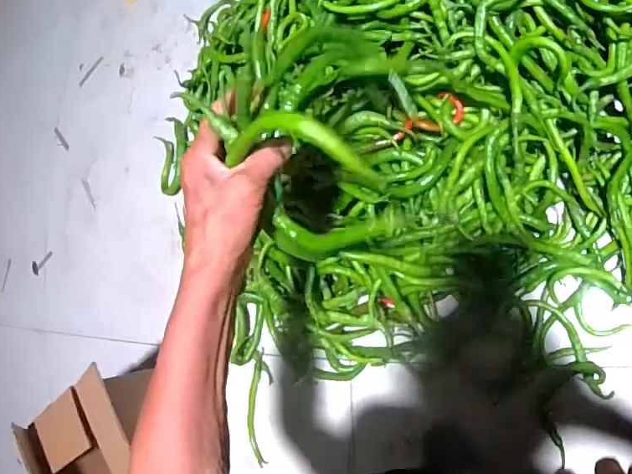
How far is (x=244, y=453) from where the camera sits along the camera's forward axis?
81.4cm

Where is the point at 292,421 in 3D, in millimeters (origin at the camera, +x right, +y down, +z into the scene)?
(-49, 292, 797)

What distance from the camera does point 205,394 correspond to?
36.1 cm

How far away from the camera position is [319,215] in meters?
0.657

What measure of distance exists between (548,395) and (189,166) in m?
0.539

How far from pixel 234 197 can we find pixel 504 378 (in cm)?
46.0

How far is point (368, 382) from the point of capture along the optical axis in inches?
29.64

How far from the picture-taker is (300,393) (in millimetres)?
794

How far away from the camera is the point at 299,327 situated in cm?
73.4

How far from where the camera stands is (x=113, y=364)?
1026mm

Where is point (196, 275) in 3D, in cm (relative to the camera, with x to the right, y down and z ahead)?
(-8.6, 2.6, 36.2)

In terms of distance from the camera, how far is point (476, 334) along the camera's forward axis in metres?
0.645

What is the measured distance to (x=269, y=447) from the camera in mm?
805

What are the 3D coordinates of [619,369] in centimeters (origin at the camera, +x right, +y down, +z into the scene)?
(40.4, 17.9, 59.3)

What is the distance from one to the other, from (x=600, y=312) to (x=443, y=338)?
22.1cm
